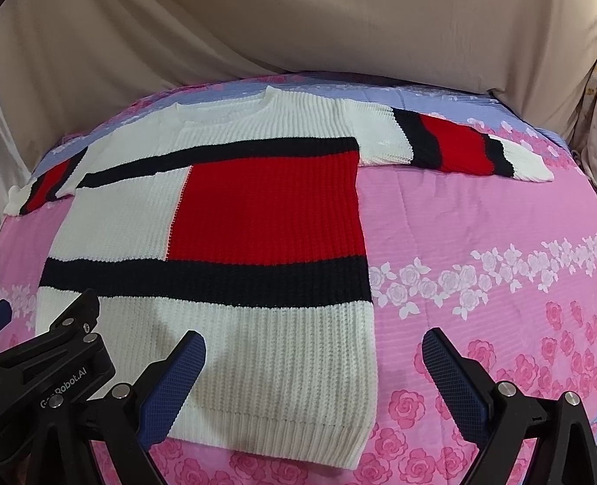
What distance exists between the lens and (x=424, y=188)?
323mm

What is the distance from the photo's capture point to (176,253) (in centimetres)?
27.1

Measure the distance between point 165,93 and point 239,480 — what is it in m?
0.788

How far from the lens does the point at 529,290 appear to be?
0.759 feet

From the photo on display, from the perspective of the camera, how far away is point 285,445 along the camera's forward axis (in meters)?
0.169

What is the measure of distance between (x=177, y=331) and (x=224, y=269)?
77mm

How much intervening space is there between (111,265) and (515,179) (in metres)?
0.604

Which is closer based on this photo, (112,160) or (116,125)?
(112,160)

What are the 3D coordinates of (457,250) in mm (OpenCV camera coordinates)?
(178, 7, 268)

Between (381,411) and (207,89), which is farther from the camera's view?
(207,89)

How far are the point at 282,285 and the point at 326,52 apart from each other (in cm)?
49.1

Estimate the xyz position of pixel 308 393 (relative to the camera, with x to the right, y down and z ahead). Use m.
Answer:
(0.007, 0.121, 0.193)

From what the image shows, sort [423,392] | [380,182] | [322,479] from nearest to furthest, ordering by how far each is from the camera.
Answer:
[322,479] < [423,392] < [380,182]

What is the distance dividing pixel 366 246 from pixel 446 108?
1.322ft

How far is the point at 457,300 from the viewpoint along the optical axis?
0.236 m

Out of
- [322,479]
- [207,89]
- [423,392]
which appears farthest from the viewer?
[207,89]

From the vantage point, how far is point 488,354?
0.201m

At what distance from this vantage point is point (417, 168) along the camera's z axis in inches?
13.63

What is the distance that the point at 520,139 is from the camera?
40.5cm

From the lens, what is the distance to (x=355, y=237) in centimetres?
26.8

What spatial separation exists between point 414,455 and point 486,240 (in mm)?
252

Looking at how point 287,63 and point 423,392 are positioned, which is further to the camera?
point 287,63

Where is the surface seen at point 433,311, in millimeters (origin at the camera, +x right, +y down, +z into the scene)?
(130, 66, 232)
